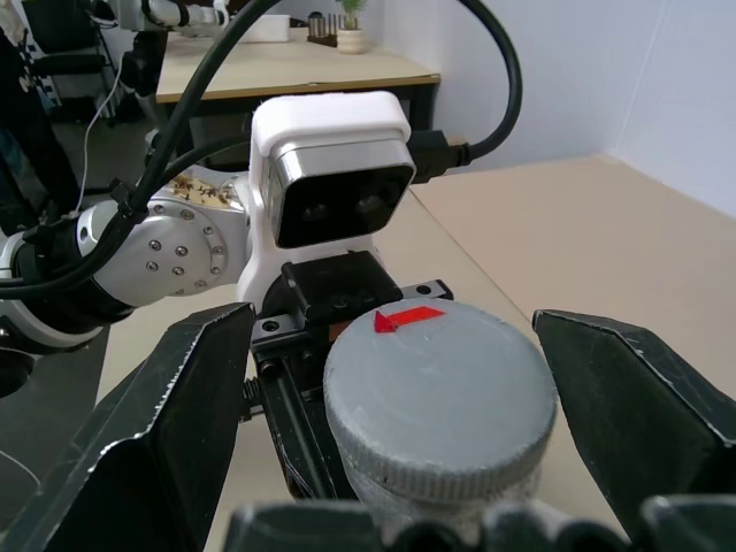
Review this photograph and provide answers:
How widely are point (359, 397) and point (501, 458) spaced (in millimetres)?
28

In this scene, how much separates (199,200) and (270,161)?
0.101m

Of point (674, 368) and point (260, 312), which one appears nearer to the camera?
point (674, 368)

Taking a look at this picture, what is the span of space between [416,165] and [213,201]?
10.9cm

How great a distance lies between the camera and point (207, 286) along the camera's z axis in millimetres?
241

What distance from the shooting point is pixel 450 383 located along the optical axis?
9.0cm

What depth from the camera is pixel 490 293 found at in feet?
1.554

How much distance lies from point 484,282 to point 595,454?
0.424 m

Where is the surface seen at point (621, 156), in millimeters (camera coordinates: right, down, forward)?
(473, -215, 808)

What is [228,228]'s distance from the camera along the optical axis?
0.223 m

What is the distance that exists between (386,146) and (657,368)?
0.091 m

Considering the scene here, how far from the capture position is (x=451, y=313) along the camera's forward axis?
4.23 inches

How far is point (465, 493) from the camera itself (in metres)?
0.075

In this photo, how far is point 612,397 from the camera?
0.244 ft

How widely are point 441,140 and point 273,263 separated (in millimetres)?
75

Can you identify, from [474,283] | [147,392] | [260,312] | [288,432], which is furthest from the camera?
[474,283]

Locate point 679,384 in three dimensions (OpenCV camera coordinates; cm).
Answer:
(4.6, 1.6, 6.4)

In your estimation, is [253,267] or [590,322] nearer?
[590,322]

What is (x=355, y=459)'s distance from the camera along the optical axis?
3.18 inches

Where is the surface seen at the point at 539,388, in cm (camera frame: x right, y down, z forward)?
(3.6, 2.2, 8.9)

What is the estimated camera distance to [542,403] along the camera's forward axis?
87 mm

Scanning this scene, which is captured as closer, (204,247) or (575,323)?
(575,323)

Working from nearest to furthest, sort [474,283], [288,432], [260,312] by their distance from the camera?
1. [288,432]
2. [260,312]
3. [474,283]
